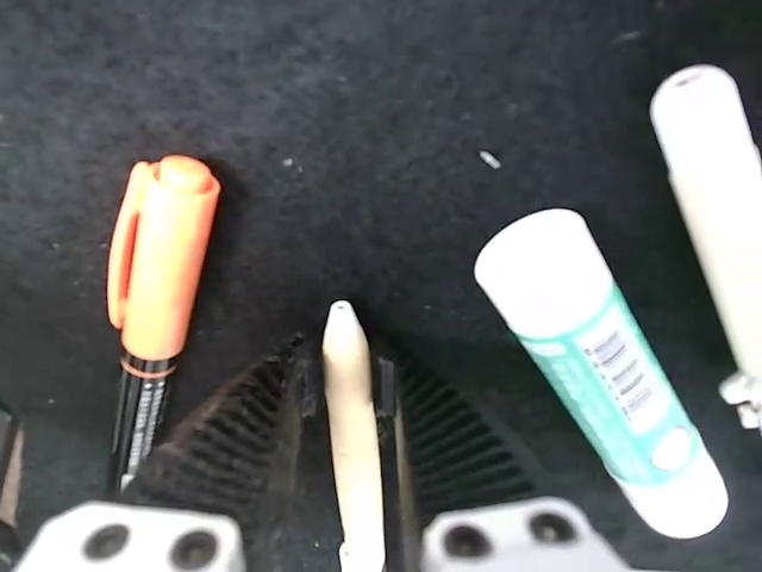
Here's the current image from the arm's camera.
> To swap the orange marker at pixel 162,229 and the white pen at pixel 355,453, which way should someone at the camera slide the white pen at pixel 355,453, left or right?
left
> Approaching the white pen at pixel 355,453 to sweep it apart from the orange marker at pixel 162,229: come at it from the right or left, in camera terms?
left
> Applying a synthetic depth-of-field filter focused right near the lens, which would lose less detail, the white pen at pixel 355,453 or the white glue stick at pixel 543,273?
the white glue stick
